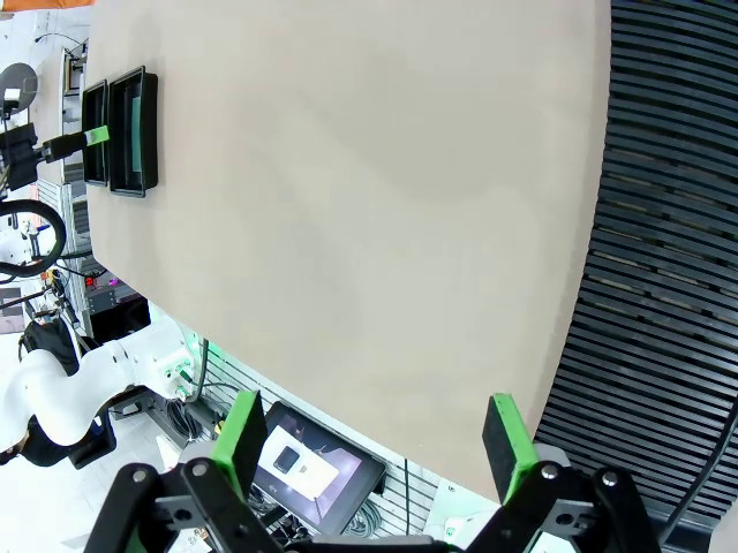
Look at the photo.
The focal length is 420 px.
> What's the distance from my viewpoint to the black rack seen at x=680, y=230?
18.6 centimetres.
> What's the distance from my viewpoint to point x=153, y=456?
281.0 centimetres.
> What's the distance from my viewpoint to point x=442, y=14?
24.9 centimetres.
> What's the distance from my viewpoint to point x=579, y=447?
25.6 centimetres.
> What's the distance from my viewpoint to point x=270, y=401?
75.7 centimetres.
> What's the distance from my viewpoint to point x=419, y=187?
30.4 centimetres.
